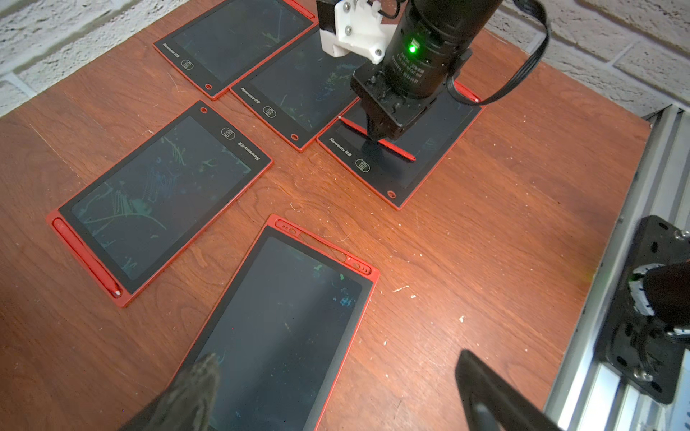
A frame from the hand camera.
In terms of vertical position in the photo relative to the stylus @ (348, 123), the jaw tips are further down.
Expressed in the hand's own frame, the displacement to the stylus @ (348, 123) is 1 cm right, 5 cm up and 28 cm forward.
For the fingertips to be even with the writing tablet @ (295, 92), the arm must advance 32 cm.
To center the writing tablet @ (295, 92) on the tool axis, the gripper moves 6 cm left and 9 cm up.
